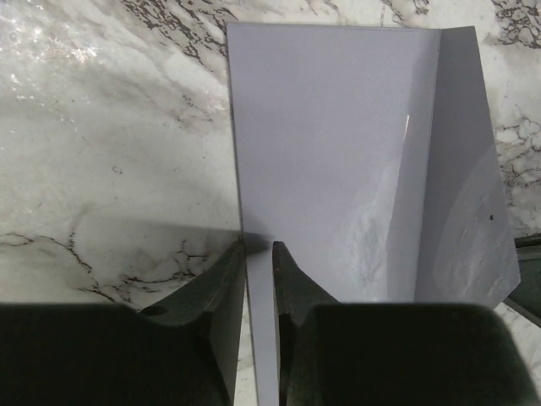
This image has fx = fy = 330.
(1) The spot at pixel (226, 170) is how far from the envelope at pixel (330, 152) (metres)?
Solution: 0.051
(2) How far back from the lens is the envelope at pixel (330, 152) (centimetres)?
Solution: 15.8
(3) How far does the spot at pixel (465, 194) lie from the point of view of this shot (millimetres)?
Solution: 177
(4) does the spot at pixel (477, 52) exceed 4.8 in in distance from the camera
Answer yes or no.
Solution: Yes
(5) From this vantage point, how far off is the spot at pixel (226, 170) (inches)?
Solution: 5.5
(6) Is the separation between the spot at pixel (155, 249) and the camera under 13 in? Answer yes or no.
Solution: Yes
